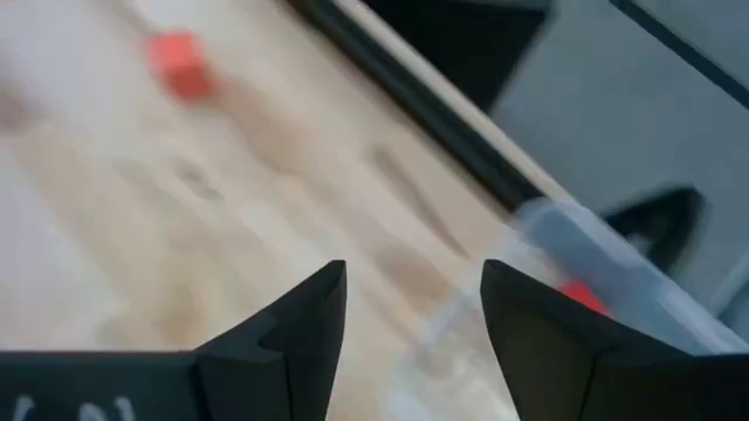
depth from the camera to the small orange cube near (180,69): 25.4 centimeters
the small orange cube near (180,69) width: 3.4 centimeters
